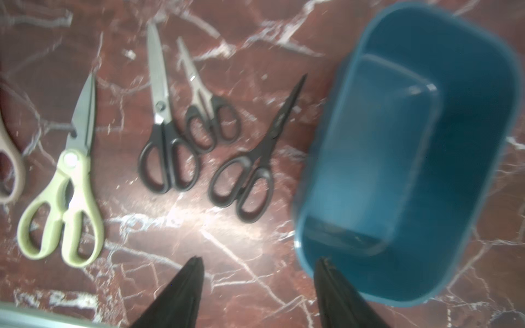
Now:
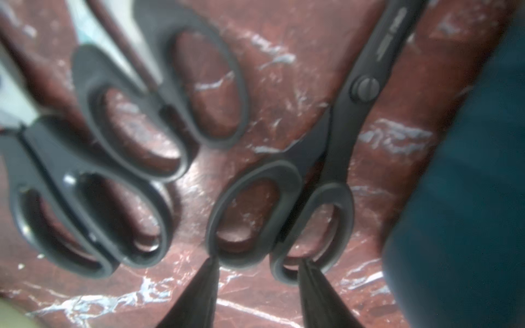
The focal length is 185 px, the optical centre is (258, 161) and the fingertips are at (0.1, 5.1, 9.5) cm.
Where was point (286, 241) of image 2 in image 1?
[243, 195]
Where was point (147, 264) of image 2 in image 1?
[183, 190]
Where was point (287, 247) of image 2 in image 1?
[243, 199]
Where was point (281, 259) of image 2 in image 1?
[240, 206]
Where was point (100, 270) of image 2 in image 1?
[161, 189]
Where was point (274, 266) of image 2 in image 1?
[236, 209]
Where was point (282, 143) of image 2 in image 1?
[249, 147]
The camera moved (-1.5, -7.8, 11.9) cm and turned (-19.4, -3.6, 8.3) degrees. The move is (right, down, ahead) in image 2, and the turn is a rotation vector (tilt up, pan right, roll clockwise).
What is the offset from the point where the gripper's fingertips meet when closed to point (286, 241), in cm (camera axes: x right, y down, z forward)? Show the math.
Match in image 1: (243, 195)
Lens distortion: small
Corrected for the turn = (243, 195) rotated by (19.4, 3.6, -8.3) degrees = (255, 133)
Disparity in y = 133 − 241 = -108 px
Pixels from centre = 133 − 161 = -28 px
Depth = (focal length × move down − pixels from centre × move ahead) / disparity = (185 × (-7.8) − (-28) × 11.9) / (-108) = (-1443 − (-333.2)) / (-108) = -1109.8 / (-108) = 10.3 cm
Right of the camera ≈ 1.6 cm
Down from the camera ≈ 4.2 cm
Offset = (right, down, depth) − fingertips = (1.6, 4.2, 10.3) − (0.1, 5.1, 9.5) = (1.5, -0.9, 0.8) cm
Between the fingers? maybe
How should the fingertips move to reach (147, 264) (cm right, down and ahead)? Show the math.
Match in image 1: (183, 190)
Lens distortion: small
Corrected for the turn = (183, 190) rotated by (19.4, 3.6, -8.3) degrees = (197, 137)
Disparity in y = 137 − 264 = -127 px
Pixels from centre = 137 − 161 = -24 px
Depth = (focal length × move down − pixels from centre × move ahead) / disparity = (185 × (-7.8) − (-24) × 11.9) / (-127) = (-1443 − (-285.6)) / (-127) = -1157.4 / (-127) = 9.1 cm
Right of the camera ≈ -5.4 cm
Down from the camera ≈ 4.7 cm
Offset = (right, down, depth) − fingertips = (-5.4, 4.7, 9.1) − (0.1, 5.1, 9.5) = (-5.5, -0.4, -0.4) cm
Between the fingers? no
